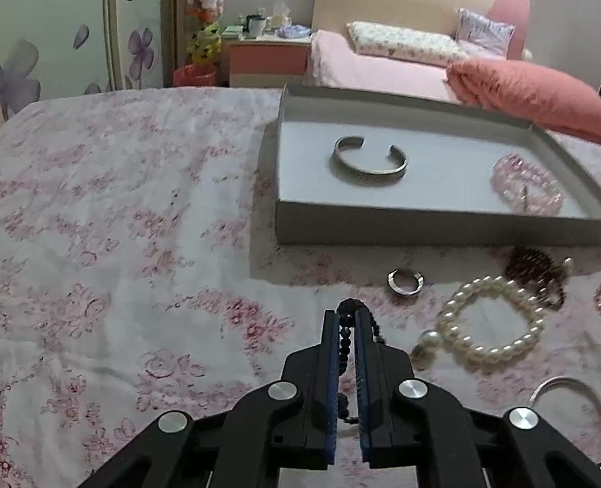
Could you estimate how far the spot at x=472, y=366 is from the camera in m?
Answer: Approx. 0.170 m
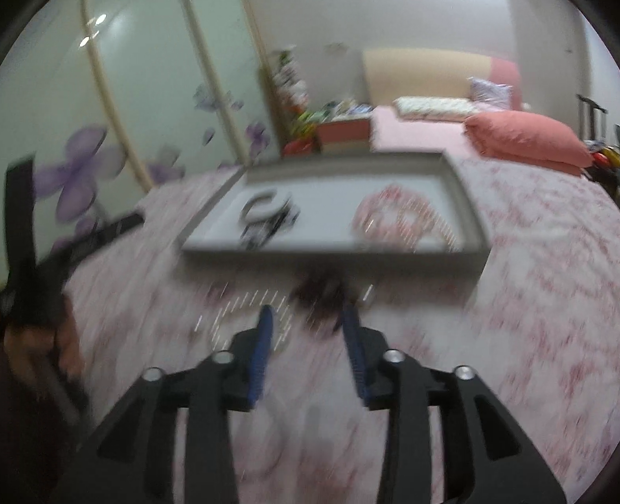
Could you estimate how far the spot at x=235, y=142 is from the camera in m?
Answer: Approx. 1.506 m
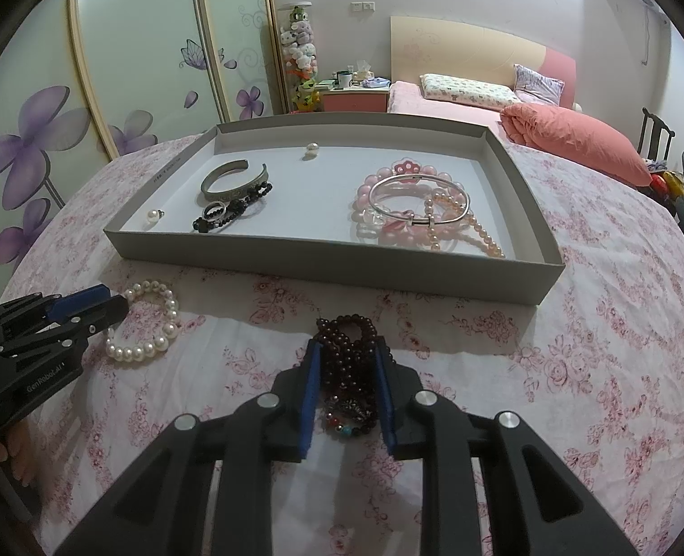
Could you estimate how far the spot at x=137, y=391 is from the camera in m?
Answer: Approx. 0.116 m
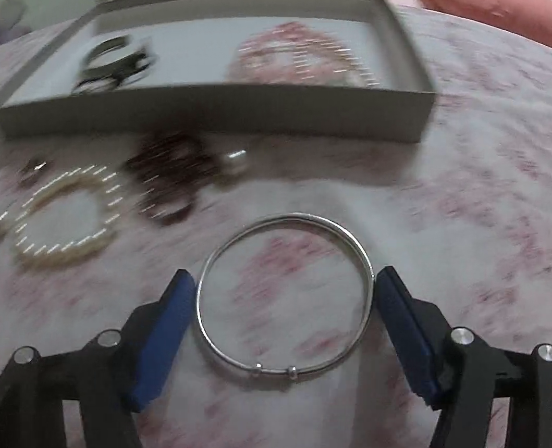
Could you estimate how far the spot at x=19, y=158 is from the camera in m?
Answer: Approx. 0.175 m
